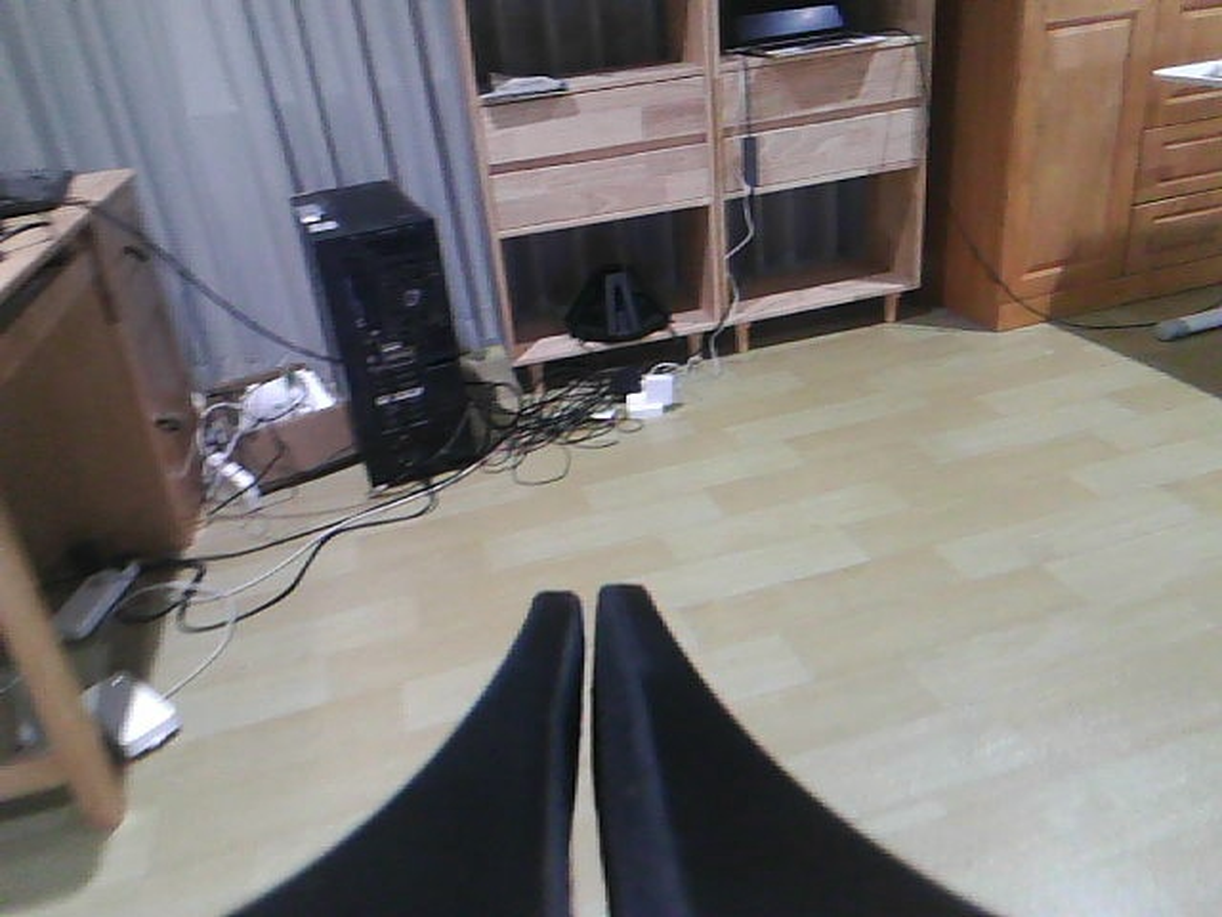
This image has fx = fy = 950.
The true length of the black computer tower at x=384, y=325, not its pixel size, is 0.7 m.
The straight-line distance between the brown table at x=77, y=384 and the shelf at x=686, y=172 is 1.4 m.
